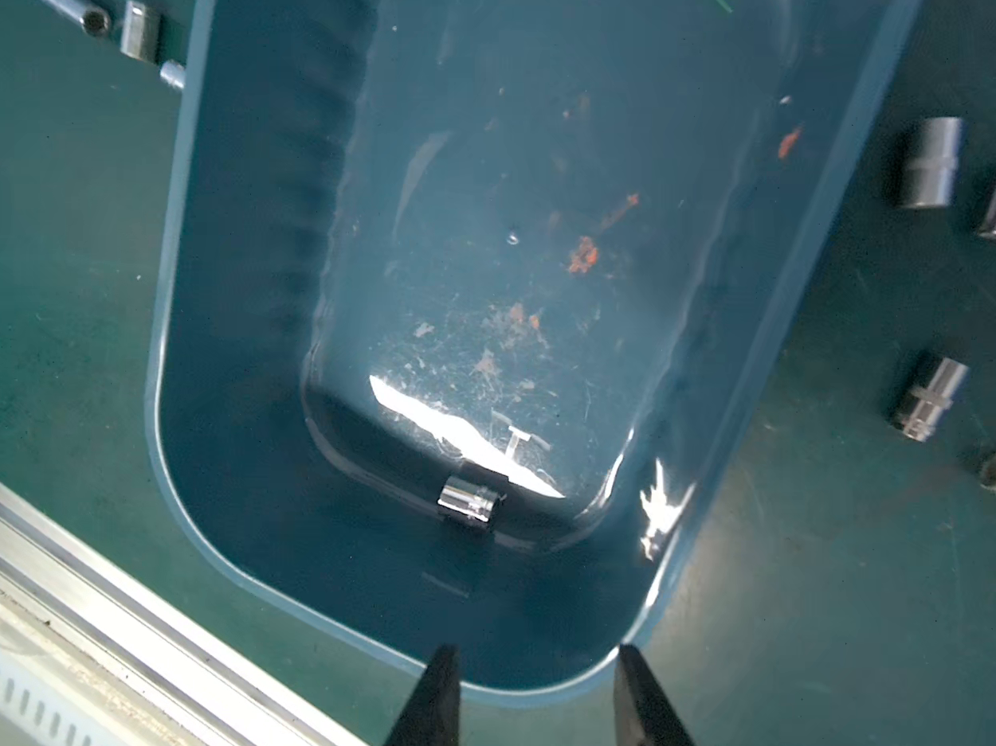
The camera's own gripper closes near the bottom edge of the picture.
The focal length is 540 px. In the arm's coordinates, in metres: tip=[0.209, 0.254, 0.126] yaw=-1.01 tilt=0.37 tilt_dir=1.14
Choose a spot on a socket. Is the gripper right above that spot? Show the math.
Socket: at (468, 501)
Going straight down, the gripper lands at: (587, 489)
Offset right in the picture ≈ -0.045 m
Offset up in the picture ≈ -0.004 m
Picture right, in the arm's axes = (cos(yaw), sin(yaw)) = (cos(-1.01), sin(-1.01)) = (0.532, -0.847)
Picture up, in the arm's axes = (-sin(yaw), cos(yaw)) = (0.847, 0.532)
Move = offset right × picture right + offset up × picture up = -0.045 × (0.532, -0.847) + (-0.004) × (0.847, 0.532) = (-0.027, 0.036) m
Goal = tip + move = (0.209, 0.254) + (-0.027, 0.036) = (0.182, 0.290) m
Length of the move = √((-0.027)² + 0.036²) = 0.045 m
Lined up (within 0.02 m)? 0.045 ≥ 0.02, so no
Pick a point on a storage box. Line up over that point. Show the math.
Storage box: at (249, 259)
Going straight down, the gripper lands at: (587, 489)
Offset right in the picture ≈ -0.106 m
Offset up in the picture ≈ 0.078 m
Picture right, in the arm's axes = (cos(yaw), sin(yaw)) = (cos(-1.01), sin(-1.01)) = (0.532, -0.847)
Picture up, in the arm's axes = (-sin(yaw), cos(yaw)) = (0.847, 0.532)
Move = offset right × picture right + offset up × picture up = -0.106 × (0.532, -0.847) + 0.078 × (0.847, 0.532) = (0.010, 0.131) m
Goal = tip + move = (0.209, 0.254) + (0.010, 0.131) = (0.219, 0.385) m
Length of the move = √(0.010² + 0.131²) = 0.131 m
Already lined up (within 0.02 m)? 0.131 ≥ 0.02, so no
